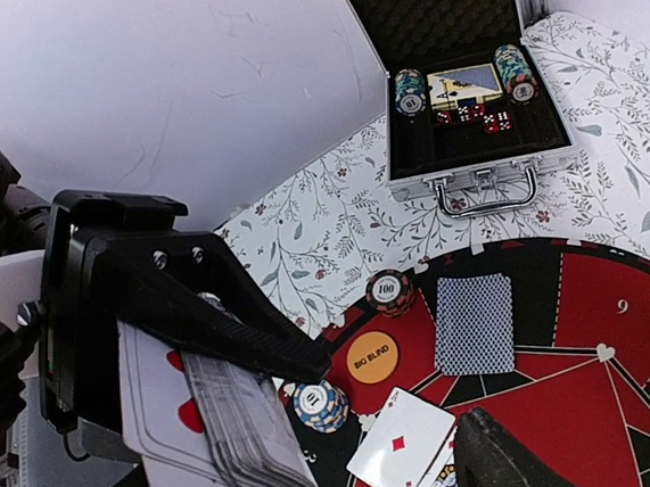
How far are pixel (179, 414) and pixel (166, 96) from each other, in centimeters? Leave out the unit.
47.2
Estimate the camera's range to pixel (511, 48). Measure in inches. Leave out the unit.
16.1
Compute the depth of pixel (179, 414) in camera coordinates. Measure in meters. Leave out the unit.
0.078
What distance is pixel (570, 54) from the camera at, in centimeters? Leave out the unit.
41.8
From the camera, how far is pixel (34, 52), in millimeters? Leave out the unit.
340
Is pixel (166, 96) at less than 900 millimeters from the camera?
Yes.
